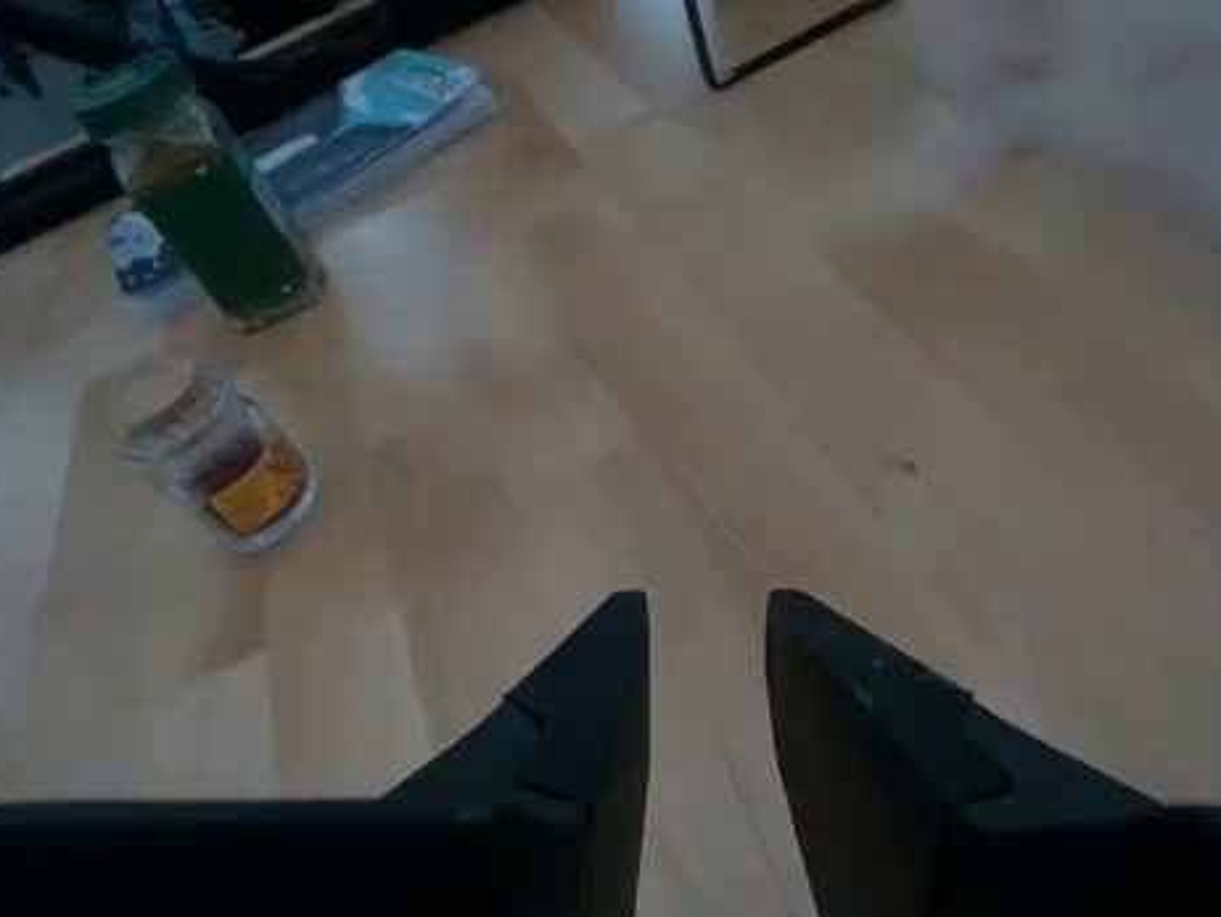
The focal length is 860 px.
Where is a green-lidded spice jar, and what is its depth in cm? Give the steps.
Position in the image: (191, 181)
Edge pixels: (157, 224), (249, 161)
Size in the image = sqrt((249 - 157)**2 + (224 - 161)**2) = 112 px
Real size ~ 4.4 cm
Depth = focal length * real size / size in the image = 860 * 4.4 / 112 = 33.8 cm
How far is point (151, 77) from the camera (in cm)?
31.5
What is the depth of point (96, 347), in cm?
43.0
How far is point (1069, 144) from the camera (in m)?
0.304
